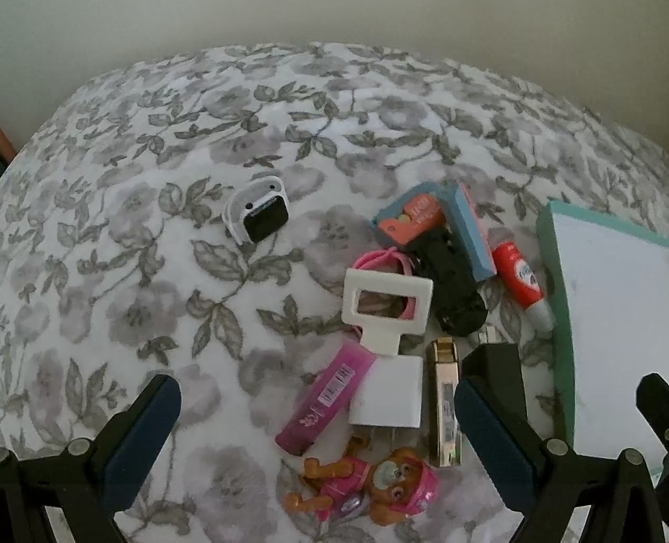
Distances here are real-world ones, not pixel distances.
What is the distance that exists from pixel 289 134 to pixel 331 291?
6.87 inches

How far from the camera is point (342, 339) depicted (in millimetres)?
213

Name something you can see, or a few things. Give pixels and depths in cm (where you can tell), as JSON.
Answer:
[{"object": "red-and-white small bottle", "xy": [519, 276], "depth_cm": 21.0}, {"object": "black toy car", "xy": [453, 292], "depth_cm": 20.3}, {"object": "white smartwatch", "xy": [259, 216], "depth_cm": 23.4}, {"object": "gold-coloured lighter-like stick", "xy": [443, 403], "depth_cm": 17.2}, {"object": "floral-patterned bedspread", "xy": [116, 217], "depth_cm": 27.3}, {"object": "blue-and-coral flat case", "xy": [443, 220]}]

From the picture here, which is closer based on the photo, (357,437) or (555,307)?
(357,437)

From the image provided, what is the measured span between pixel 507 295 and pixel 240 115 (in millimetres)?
333

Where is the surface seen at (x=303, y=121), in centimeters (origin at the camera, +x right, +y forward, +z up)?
(-3.1, 31.3, 15.7)

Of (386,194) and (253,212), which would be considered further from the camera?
(386,194)

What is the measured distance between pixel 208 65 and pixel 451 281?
495 millimetres

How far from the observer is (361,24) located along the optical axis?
16.17 inches

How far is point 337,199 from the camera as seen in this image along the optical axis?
0.27m

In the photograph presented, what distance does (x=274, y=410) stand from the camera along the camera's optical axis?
0.19 metres

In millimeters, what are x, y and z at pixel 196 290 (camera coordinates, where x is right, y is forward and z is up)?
(-105, 232, -14)

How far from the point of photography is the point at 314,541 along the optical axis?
148 millimetres

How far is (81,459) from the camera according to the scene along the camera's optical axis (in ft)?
0.17

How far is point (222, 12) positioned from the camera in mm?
416

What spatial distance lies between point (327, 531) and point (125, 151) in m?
0.44

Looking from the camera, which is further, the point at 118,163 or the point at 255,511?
the point at 118,163

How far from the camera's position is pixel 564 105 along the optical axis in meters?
0.36
